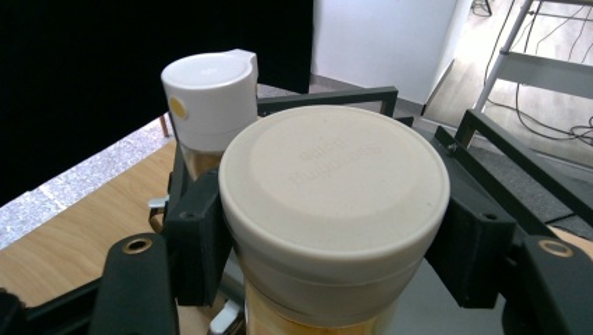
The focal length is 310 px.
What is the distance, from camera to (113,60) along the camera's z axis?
1.127 metres

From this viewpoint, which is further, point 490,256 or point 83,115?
point 83,115

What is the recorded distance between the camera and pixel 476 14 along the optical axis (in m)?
3.477

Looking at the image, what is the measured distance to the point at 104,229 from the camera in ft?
1.336

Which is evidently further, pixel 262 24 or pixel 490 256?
pixel 262 24

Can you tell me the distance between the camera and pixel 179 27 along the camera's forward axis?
128.9 centimetres

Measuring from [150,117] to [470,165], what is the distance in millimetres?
1341

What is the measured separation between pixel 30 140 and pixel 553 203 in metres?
2.099

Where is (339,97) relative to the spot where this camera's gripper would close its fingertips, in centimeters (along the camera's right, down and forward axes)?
(3.7, -8.3, 21.6)

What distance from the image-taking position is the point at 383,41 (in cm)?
182.7

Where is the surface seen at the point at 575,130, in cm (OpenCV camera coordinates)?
(163.7, -21.9, 177.4)

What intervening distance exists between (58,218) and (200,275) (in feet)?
1.546

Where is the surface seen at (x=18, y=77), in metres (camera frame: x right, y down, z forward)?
(-0.848, -0.277, 0.924)

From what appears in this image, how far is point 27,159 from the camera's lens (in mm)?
1026

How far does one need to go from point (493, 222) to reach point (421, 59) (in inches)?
77.97

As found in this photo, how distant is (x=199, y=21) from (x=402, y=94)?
129.4 centimetres

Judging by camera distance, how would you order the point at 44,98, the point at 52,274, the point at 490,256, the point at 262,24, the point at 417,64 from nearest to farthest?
the point at 490,256, the point at 52,274, the point at 44,98, the point at 262,24, the point at 417,64

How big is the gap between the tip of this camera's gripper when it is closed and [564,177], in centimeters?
21.9

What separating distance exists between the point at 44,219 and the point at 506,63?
239.2 centimetres

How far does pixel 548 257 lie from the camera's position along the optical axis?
59 mm

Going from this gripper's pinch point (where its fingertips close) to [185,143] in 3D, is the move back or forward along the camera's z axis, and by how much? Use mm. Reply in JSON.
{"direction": "forward", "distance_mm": 92}

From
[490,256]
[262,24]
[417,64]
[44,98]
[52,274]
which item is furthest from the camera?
[417,64]

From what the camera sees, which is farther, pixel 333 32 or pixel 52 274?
pixel 333 32

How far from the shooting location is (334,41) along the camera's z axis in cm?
196.8

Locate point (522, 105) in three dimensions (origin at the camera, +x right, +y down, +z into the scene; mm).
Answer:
(1494, -414, 1998)

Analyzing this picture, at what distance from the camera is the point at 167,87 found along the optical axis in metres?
0.180

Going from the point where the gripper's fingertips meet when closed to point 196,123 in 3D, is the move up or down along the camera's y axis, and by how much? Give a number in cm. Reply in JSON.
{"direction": "up", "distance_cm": 3.4}
